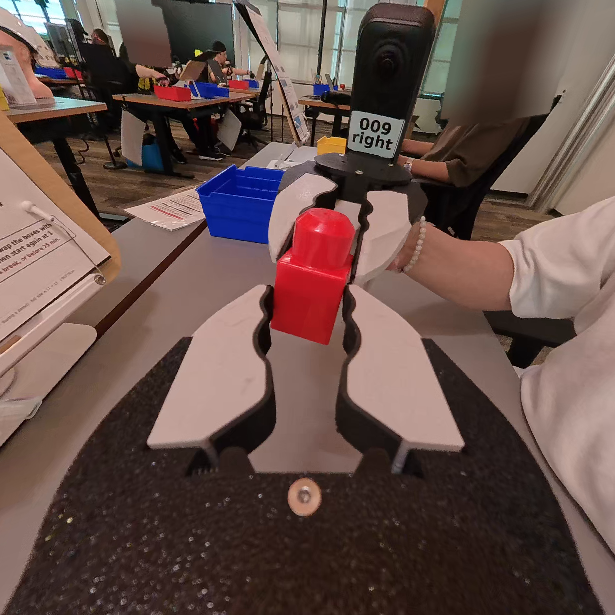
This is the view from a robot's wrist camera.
nearer to lens (the spot at (91,398) / the spot at (543,149))	The spot at (91,398).
spatial distance the spot at (50,1) to the spot at (421,127)	22.0 ft.
depth reading for the spot at (421,127)	16.0 ft.
the spot at (108,179) camera depth	9.5 ft.
the spot at (596,99) distance to camera	9.0 ft.
the spot at (50,1) distance to camera	15.3 ft.
